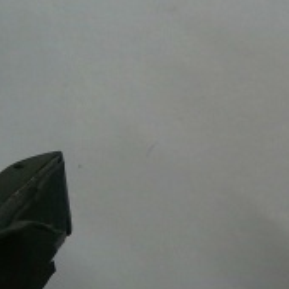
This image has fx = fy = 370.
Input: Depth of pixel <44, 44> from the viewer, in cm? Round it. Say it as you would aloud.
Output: Twenty centimetres.
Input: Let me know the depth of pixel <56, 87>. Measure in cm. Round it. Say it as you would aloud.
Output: Nineteen centimetres.
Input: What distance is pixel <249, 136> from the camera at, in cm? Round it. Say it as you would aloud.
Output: Sixteen centimetres.
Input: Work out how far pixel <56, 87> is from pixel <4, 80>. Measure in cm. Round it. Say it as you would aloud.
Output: Three centimetres.
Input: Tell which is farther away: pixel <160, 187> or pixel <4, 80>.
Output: Pixel <4, 80>.
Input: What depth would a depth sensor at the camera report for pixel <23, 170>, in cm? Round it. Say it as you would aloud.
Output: Nine centimetres.
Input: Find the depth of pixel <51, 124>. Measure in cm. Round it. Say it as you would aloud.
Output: Eighteen centimetres.
